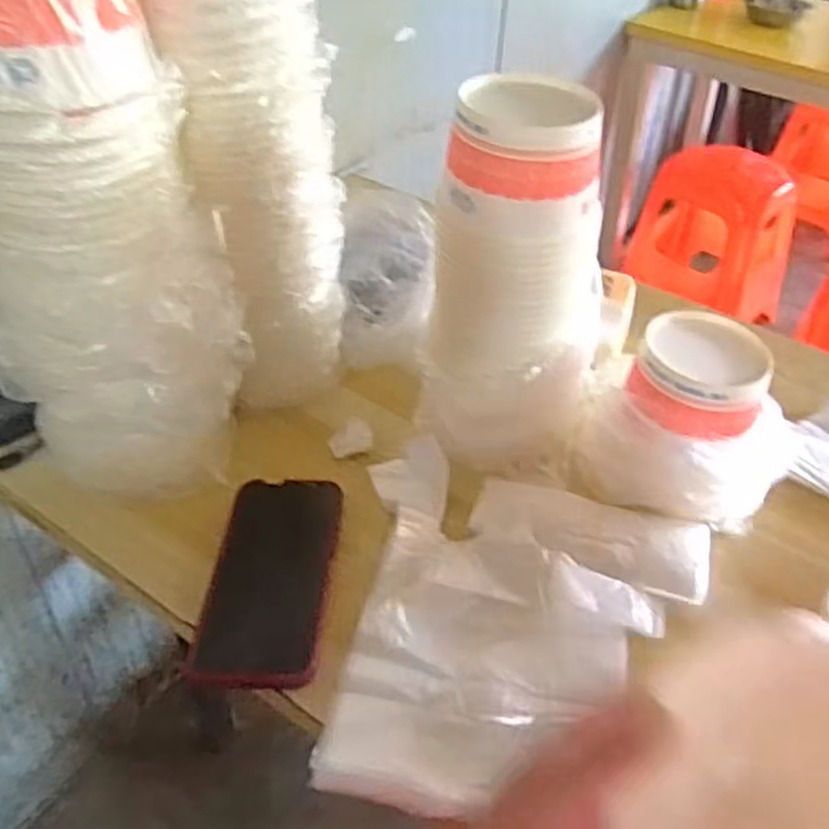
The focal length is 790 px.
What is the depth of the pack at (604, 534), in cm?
59.0
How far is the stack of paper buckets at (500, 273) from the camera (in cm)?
58.0
